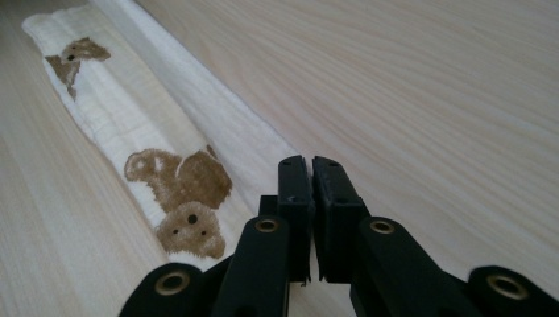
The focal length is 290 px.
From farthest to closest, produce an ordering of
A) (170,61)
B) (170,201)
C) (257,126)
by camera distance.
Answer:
(170,61) → (257,126) → (170,201)

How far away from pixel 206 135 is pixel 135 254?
77 millimetres

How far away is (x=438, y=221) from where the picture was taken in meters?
0.150

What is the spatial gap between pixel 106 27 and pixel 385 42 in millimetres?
233

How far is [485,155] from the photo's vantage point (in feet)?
0.557

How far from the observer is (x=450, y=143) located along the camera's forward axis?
0.575 feet

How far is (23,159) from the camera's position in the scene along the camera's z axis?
7.14 inches

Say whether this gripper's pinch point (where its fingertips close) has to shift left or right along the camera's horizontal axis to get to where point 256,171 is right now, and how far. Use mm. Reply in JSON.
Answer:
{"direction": "left", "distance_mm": 22}

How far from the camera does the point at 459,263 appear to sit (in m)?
0.139

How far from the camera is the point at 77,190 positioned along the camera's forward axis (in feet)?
0.550

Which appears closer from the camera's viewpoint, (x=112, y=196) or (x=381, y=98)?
(x=112, y=196)

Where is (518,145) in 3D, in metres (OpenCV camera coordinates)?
(0.145, -0.007, 0.172)

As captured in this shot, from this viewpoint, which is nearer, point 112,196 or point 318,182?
point 318,182

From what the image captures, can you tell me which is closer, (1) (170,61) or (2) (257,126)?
(2) (257,126)

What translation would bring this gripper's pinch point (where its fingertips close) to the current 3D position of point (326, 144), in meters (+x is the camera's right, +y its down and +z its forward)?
(0.020, -0.015, 0.066)

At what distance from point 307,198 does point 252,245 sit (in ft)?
0.071

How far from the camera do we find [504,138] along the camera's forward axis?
0.175 meters

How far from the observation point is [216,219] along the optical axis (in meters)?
0.144

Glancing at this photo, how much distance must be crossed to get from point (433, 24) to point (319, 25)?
94mm

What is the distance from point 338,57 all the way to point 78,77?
0.194 meters

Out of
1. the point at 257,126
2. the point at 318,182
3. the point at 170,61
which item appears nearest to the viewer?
the point at 318,182

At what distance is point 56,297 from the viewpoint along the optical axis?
13.8 cm

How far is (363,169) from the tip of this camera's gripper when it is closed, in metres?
0.069

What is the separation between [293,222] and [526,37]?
26.4 centimetres

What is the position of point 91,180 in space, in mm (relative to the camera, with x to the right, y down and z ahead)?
(-112, 13, 171)

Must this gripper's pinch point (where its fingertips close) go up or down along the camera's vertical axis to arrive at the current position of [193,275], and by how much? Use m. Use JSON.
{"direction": "down", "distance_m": 0.017}

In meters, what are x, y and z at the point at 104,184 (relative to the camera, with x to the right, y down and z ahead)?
(-0.103, 0.015, 0.169)
